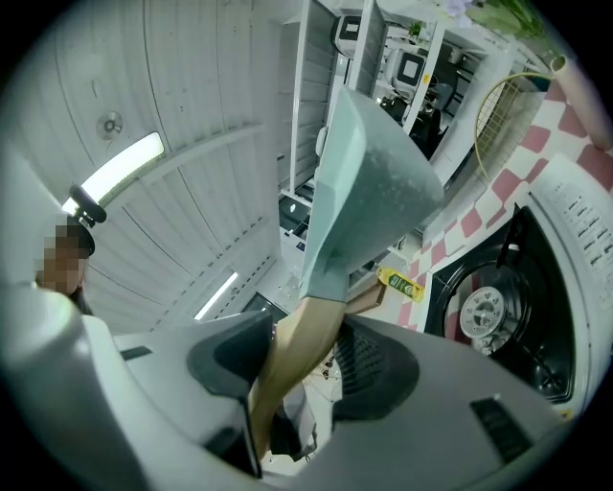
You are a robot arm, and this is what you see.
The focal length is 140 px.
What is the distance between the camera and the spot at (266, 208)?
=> 3051 mm
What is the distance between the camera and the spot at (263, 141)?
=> 1904 mm
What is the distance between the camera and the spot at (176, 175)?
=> 1225 mm
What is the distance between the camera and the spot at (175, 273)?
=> 1799 mm
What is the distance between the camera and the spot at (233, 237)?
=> 2692 mm
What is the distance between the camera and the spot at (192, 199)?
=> 1569 mm
